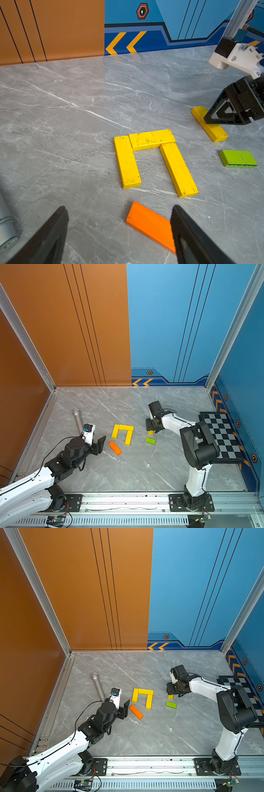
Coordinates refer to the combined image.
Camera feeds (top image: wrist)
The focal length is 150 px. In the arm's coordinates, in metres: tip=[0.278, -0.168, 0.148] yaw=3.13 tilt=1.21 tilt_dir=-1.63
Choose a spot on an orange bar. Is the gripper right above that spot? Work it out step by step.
Orange bar: pixel (147, 224)
Spot straight below the gripper: (109, 243)
Offset right in the picture ≈ 0.050 m
Offset up in the picture ≈ 0.019 m
Picture right, in the arm's axes = (cos(yaw), sin(yaw)) = (cos(3.13), sin(3.13)) = (-1.000, 0.012)
Picture up, in the arm's axes = (-sin(yaw), cos(yaw)) = (-0.012, -1.000)
Move = offset right · picture right + offset up · picture up = 0.050 · (-1.000, 0.012) + 0.019 · (-0.012, -1.000) = (-0.050, -0.018) m
New position = tip + move = (0.278, -0.168) + (-0.050, -0.018) = (0.228, -0.186) m
Length of the move = √((-0.050)² + (-0.018)²) = 0.053 m
Lined up (within 0.02 m)? 0.053 ≥ 0.02, so no
